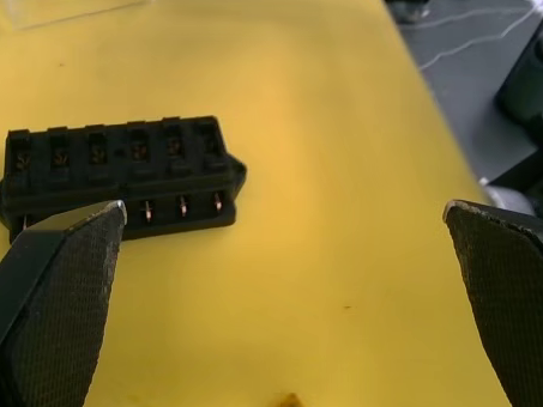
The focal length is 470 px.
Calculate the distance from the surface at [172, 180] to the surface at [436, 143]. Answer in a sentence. The surface at [172, 180] and the surface at [436, 143] sit about 15.9 cm from each other.
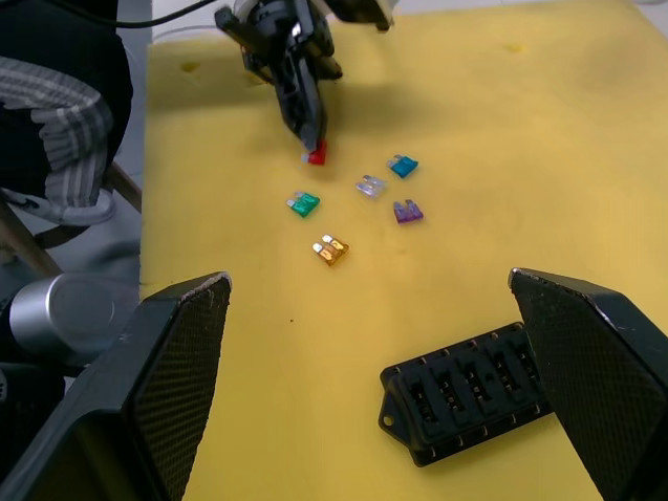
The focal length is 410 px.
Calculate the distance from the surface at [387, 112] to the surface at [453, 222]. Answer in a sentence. The surface at [387, 112] and the surface at [453, 222] sit about 11.8 cm from each other.
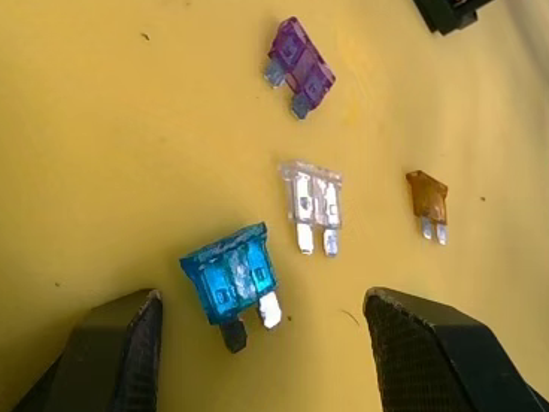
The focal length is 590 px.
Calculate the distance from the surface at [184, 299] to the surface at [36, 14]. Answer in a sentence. The surface at [184, 299] and the surface at [36, 14] sit about 5.1 cm from each other.
